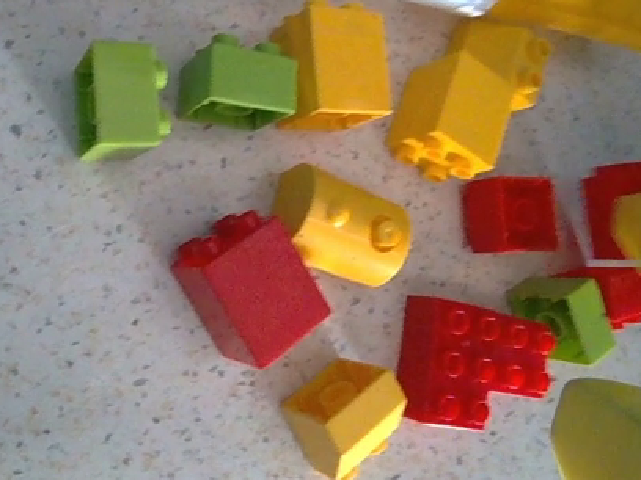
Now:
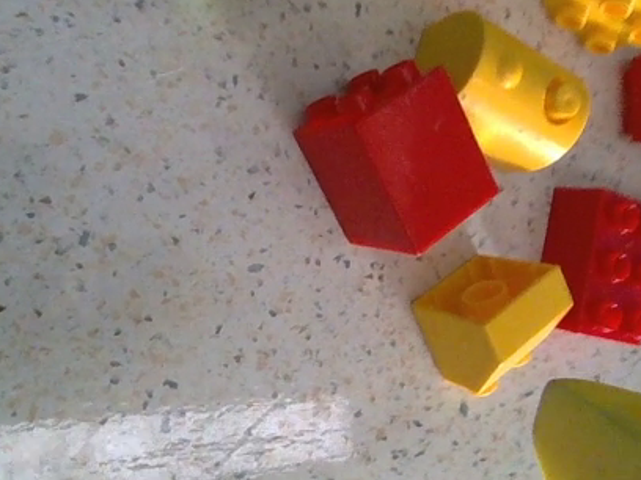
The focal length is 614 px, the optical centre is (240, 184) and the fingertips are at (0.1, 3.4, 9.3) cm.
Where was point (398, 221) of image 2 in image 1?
[246, 341]
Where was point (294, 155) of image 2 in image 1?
[171, 285]
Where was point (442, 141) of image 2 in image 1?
[279, 275]
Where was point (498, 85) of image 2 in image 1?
[330, 224]
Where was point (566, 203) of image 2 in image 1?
[414, 309]
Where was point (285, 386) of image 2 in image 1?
out of view
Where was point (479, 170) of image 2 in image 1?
[312, 295]
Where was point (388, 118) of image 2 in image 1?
[234, 258]
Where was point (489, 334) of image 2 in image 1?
[330, 431]
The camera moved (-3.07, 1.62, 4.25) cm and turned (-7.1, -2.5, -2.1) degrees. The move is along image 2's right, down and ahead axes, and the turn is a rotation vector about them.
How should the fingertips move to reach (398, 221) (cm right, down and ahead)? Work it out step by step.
Match in image 1: (246, 341)
Lens distortion: small
Without the rotation = (246, 341) rotated by (7.1, 2.5, 2.1) degrees = (268, 263)
Disparity in x = 268 − 398 = -130 px
Pixels from centre = 268 − 240 = 28 px
Depth = (focal length × move right − pixels from centre × move ahead) / disparity = (614 × (-3.07) − 28 × 4.25) / (-130) = (-1884.98 − 119) / (-130) = -2003.98 / (-130) = 15.4 cm
Right of the camera = (x − centre x) × depth / focal length = (398 − 240) × 15.4 / 614 = 4.0 cm
Down from the camera = (y − centre y) × depth / focal length = (221 − 184) × 15.4 / 614 = 0.9 cm
Offset = (right, down, depth) − fingertips = (4.0, 0.9, 15.4) − (0.1, 3.4, 9.3) = (3.9, -2.5, 6.1) cm
If I closed now, would that point be between the fingertips? no
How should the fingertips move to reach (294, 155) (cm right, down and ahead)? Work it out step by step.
Match in image 1: (171, 285)
Lens distortion: small
Without the rotation = (171, 285) rotated by (7.1, 2.5, 2.1) degrees = (197, 206)
Disparity in x = 197 − 294 = -97 px
Pixels from centre = 197 − 240 = -43 px
Depth = (focal length × move right − pixels from centre × move ahead) / disparity = (614 × (-3.07) − (-43) × 4.25) / (-97) = (-1884.98 − (-182.75)) / (-97) = -1702.23 / (-97) = 17.5 cm
Right of the camera = (x − centre x) × depth / focal length = (294 − 240) × 17.5 / 614 = 1.5 cm
Down from the camera = (y − centre y) × depth / focal length = (155 − 184) × 17.5 / 614 = -0.8 cm
Offset = (right, down, depth) − fingertips = (1.5, -0.8, 17.5) − (0.1, 3.4, 9.3) = (1.4, -4.2, 8.2) cm
If I closed now, would that point be between the fingertips? no
